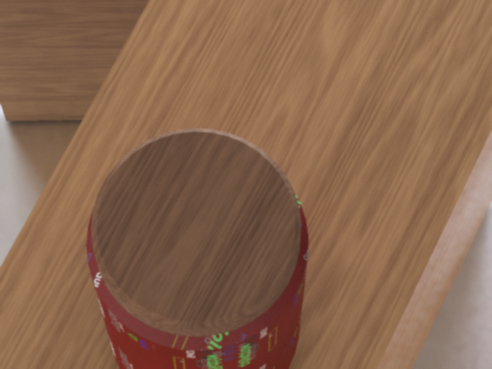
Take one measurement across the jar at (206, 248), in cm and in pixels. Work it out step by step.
Actual size ≈ 7.7 cm
Edge pixels: (87, 248), (307, 248)
Size in pixels = 307 - 87 = 220 px
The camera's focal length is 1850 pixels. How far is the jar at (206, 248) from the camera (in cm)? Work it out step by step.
Depth = focal length × actual size / size in pixels = 1850 × 7.7 / 220 = 64.8 cm
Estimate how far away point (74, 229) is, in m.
0.775
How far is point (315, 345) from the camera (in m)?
0.758
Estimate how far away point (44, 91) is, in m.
1.381
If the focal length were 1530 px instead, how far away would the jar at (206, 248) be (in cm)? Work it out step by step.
Depth = focal length × actual size / size in pixels = 1530 × 7.7 / 220 = 53.5 cm
